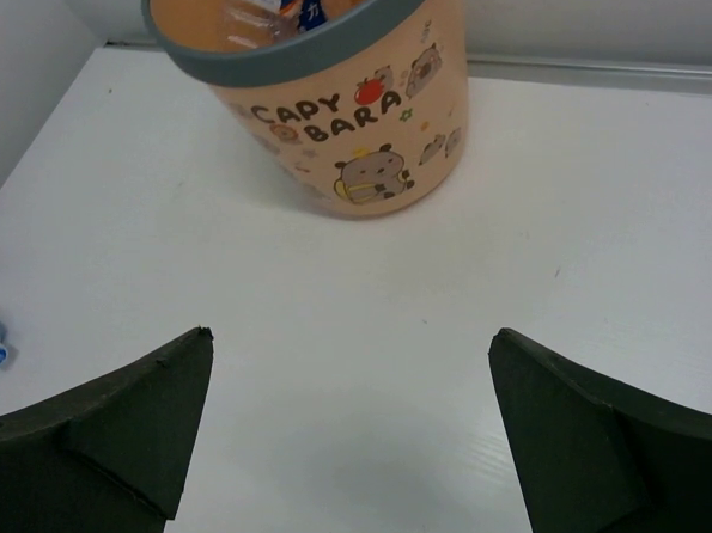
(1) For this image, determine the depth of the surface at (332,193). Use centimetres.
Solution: 45.1 centimetres
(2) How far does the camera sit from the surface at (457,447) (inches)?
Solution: 15.4 inches
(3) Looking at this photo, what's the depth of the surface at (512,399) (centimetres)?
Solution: 12.8 centimetres
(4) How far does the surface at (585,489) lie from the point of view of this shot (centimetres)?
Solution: 8.8 centimetres
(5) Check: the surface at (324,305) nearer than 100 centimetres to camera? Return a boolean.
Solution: True
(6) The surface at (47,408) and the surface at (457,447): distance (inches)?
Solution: 14.1 inches
